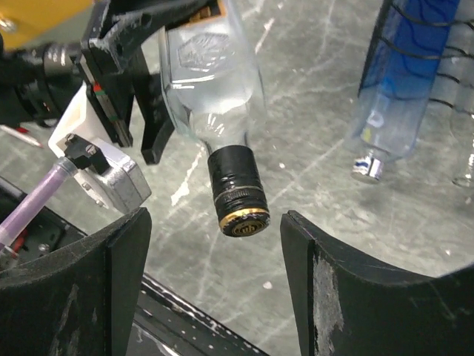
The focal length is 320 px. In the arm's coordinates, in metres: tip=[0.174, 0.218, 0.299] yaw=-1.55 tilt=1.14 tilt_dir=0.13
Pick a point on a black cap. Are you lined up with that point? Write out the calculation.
Black cap: at (241, 203)
Where the gripper would land if lowered straight down: (227, 222)
Error right in the image ≈ 0.007 m
Error up in the image ≈ 0.009 m
Image right, in the arm's axes = (cos(yaw), sin(yaw)) = (cos(-1.55), sin(-1.55)) = (0.021, -1.000)
Image up, in the arm's axes = (-sin(yaw), cos(yaw)) = (1.000, 0.021)
Move = error right * image right + error up * image up = 0.007 * (0.021, -1.000) + 0.009 * (1.000, 0.021) = (0.009, -0.007) m
Target = tip + move = (0.174, 0.218) + (0.009, -0.007) = (0.183, 0.211) m
Length of the move = sqrt(0.009^2 + (-0.007)^2) = 0.011 m
Lined up (within 0.02 m)? 0.011 < 0.02, so yes
